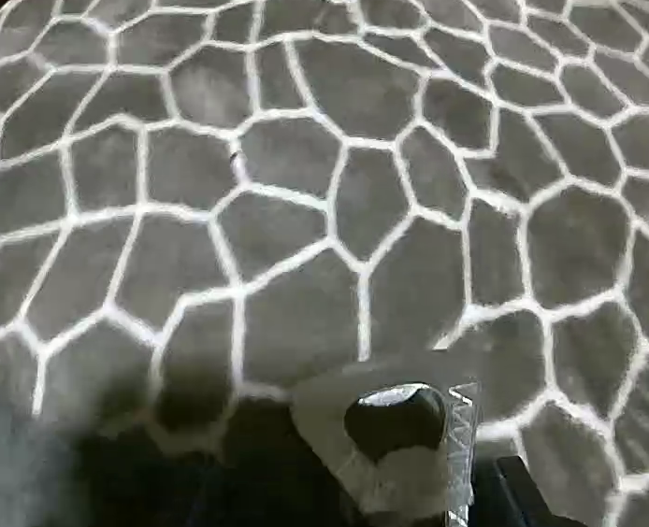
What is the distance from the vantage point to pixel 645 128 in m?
0.172

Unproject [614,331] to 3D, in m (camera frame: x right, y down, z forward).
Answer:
(0.076, 0.017, 0.136)

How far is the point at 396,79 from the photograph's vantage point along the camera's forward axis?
175mm

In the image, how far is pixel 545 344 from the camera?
0.135 m

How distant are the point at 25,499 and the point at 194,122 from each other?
0.370 feet

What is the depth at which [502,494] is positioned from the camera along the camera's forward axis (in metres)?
0.098

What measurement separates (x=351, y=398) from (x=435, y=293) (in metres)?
0.035

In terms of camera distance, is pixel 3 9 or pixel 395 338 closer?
pixel 395 338

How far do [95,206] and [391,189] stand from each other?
81 mm

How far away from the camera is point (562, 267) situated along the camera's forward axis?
14.5cm

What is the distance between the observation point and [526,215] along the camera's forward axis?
152mm

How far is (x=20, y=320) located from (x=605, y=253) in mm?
159

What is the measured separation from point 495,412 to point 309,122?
96 mm

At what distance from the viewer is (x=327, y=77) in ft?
0.574

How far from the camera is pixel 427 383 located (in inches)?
4.99

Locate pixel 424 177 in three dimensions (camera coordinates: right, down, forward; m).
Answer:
(0.027, -0.024, 0.157)

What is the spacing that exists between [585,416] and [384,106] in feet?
0.343

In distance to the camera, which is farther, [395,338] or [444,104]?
[444,104]

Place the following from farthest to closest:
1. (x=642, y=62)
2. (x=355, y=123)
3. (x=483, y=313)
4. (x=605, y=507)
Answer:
(x=642, y=62), (x=355, y=123), (x=483, y=313), (x=605, y=507)

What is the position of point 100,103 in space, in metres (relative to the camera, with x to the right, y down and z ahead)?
(-0.071, -0.052, 0.169)

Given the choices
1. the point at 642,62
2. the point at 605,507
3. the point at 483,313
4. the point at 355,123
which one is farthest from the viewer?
the point at 642,62

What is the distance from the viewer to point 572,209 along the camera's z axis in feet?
0.505

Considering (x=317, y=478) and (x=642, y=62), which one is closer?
(x=317, y=478)
